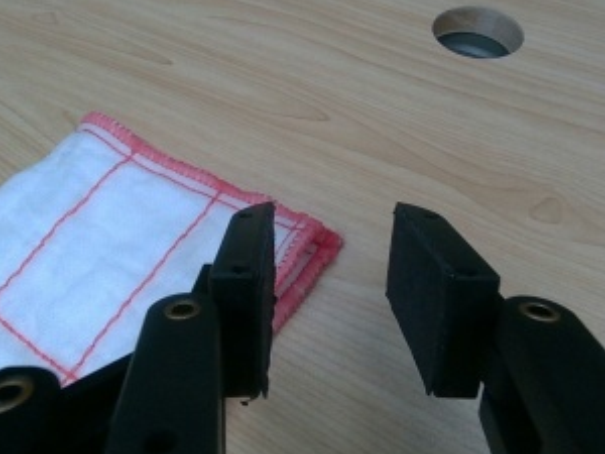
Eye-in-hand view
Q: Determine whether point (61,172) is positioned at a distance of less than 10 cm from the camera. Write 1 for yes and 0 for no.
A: 0
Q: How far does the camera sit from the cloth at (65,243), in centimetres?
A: ~17.8 cm
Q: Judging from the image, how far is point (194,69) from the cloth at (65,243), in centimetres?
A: ~11.8 cm
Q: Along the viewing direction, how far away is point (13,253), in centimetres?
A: ~17.6 cm
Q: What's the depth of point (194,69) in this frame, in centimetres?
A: ~23.8 cm
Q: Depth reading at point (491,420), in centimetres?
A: ~7.0 cm
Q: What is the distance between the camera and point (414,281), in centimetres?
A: ~8.8 cm
